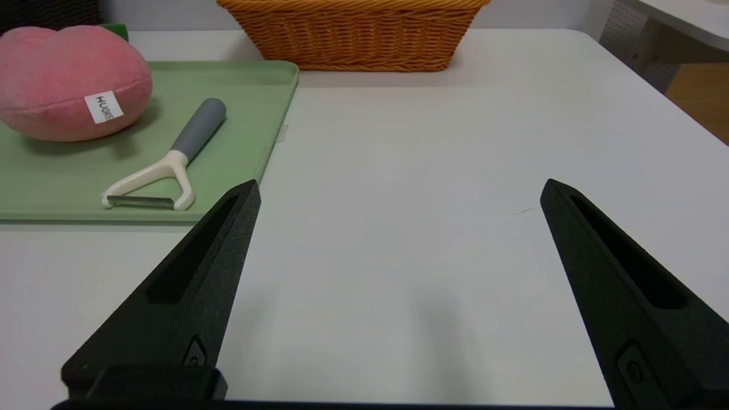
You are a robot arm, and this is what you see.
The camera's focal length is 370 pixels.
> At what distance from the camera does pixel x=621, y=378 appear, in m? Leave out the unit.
0.076
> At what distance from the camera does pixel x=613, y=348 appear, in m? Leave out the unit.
0.079
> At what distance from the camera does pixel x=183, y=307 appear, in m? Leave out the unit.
0.071
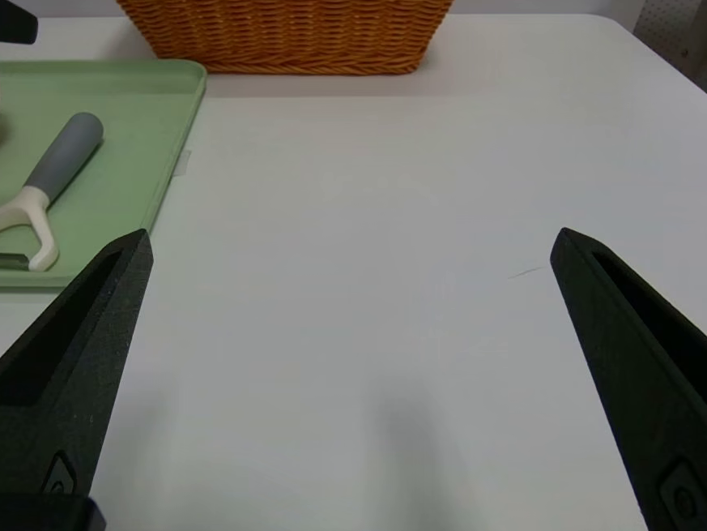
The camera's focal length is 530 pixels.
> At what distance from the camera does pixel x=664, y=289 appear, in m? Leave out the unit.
0.273
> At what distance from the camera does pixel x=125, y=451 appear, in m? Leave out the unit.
0.191
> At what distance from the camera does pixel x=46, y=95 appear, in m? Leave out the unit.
0.401
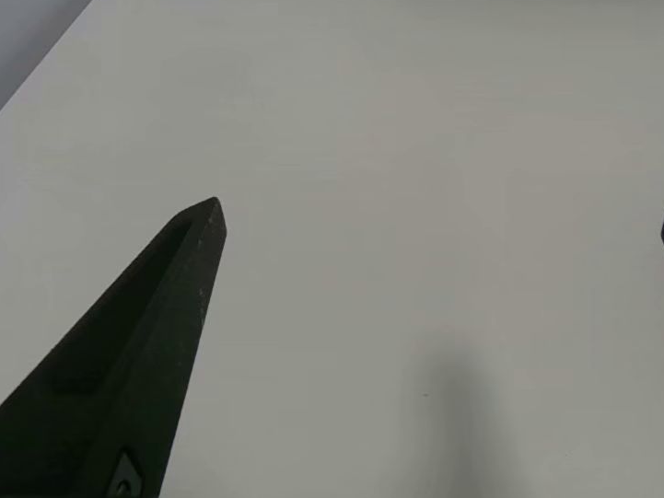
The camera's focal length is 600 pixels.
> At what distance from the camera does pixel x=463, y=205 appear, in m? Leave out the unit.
0.251
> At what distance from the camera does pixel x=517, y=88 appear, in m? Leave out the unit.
0.307
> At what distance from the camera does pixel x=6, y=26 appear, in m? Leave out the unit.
0.385
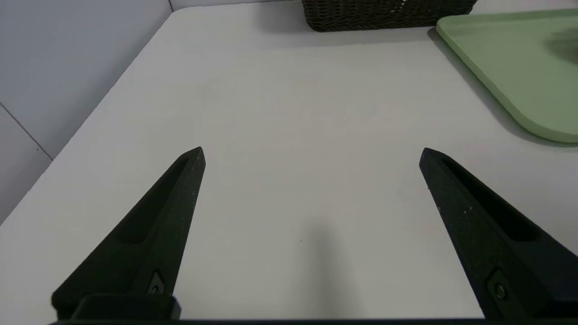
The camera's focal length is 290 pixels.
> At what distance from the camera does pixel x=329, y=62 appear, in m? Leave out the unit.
0.371
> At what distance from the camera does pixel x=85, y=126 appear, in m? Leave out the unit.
0.307
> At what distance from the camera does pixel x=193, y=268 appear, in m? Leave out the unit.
0.187
